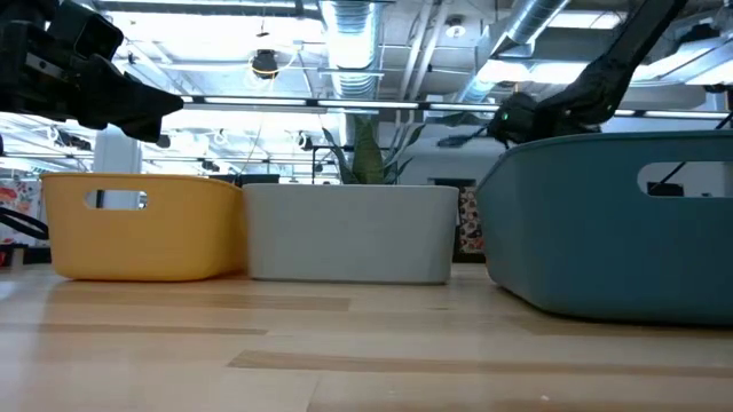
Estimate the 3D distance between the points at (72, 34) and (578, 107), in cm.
58.1
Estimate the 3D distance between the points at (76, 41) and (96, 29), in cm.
2.6
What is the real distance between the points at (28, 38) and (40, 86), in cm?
4.7
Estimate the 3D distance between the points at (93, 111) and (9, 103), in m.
0.093
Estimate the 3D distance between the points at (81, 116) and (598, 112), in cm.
60.8
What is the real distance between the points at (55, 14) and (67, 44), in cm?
3.1
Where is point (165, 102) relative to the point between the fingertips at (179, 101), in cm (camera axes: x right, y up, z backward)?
-1.0, -0.3, 0.7
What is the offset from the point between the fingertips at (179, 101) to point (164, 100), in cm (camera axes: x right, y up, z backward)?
-1.1, -0.1, 0.7
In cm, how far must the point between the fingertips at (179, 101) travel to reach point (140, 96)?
3.4
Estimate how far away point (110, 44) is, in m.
0.400
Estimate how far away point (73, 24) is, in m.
0.358
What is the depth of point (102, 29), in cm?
38.3
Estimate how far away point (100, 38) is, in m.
0.385
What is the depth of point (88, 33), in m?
0.371
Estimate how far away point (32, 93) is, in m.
0.297
